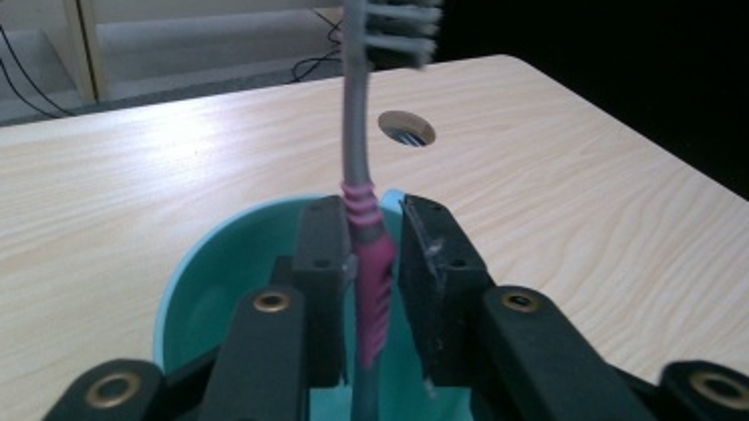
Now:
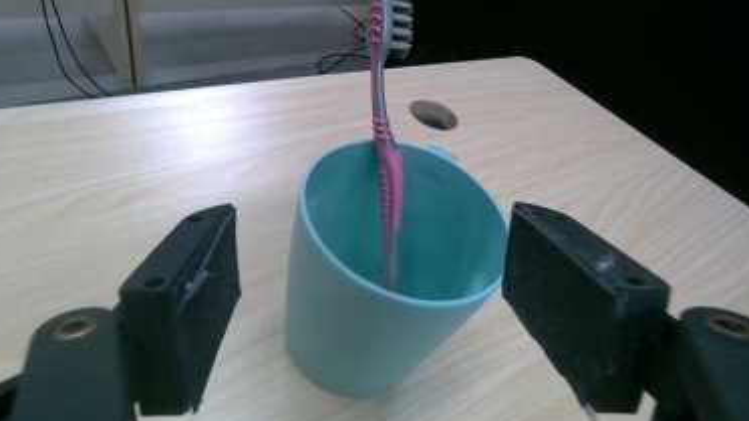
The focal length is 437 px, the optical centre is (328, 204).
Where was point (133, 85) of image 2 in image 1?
[95, 101]
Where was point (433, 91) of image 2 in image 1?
[407, 99]
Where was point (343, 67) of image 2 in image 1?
[318, 72]
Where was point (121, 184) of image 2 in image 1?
out of view
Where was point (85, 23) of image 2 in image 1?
[42, 36]
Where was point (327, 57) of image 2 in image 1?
[301, 62]
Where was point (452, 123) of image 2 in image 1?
[428, 137]
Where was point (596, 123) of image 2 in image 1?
[593, 127]
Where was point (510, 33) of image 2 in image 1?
[489, 30]
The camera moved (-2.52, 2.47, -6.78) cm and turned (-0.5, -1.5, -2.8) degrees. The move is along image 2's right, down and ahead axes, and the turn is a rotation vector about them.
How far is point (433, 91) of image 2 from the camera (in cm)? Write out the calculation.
In image 1: (407, 99)
Lens distortion: small
Corrected for the turn = (407, 99) rotated by (0.5, 1.5, 2.8) degrees = (424, 99)
Shift in x = 424 - 433 = -9 px, too small to triangulate
Depth ≈ 45.9 cm
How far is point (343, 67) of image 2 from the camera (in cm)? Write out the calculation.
In image 1: (318, 72)
Lens distortion: small
Corrected for the turn = (318, 72) rotated by (0.5, 1.5, 2.8) degrees = (336, 68)
Shift in x = 336 - 343 = -7 px, too small to triangulate
Depth ≈ 181.3 cm
